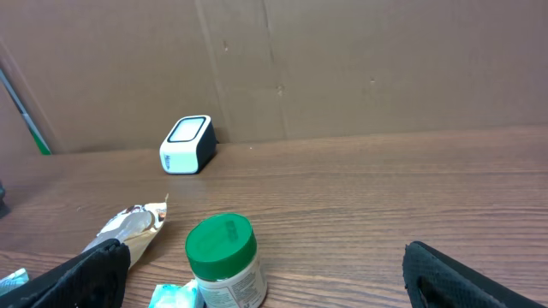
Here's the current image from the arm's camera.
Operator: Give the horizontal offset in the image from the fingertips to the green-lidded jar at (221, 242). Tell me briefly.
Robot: Roughly 5 cm to the left.
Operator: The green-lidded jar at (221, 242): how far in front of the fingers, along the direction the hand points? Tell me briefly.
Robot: 13 cm along the approach axis.
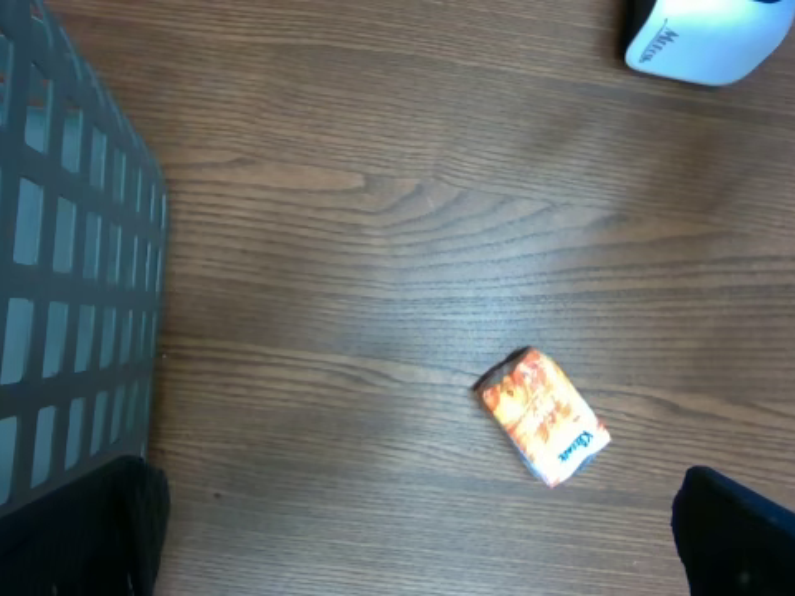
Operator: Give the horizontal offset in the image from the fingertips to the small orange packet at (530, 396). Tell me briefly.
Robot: Roughly 7 cm to the right.
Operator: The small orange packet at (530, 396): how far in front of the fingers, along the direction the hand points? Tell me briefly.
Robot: 20 cm along the approach axis.
